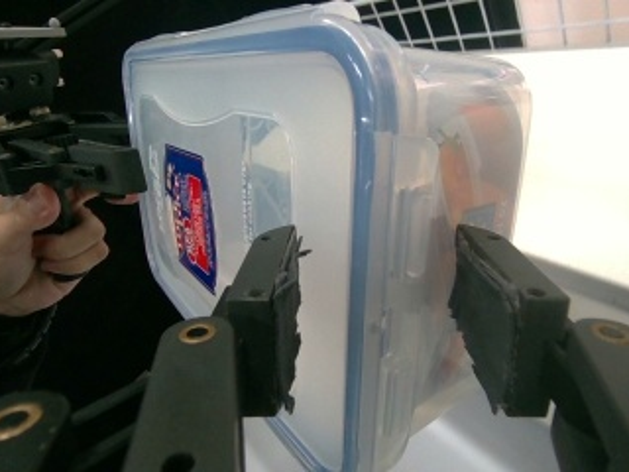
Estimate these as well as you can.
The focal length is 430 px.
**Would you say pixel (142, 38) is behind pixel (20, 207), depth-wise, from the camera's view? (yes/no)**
Yes

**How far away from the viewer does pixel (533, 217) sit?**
40.7 cm

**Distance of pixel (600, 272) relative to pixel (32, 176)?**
39.6 cm

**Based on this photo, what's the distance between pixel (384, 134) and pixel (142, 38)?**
117.9 cm

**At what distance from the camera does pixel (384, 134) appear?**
8.0 cm

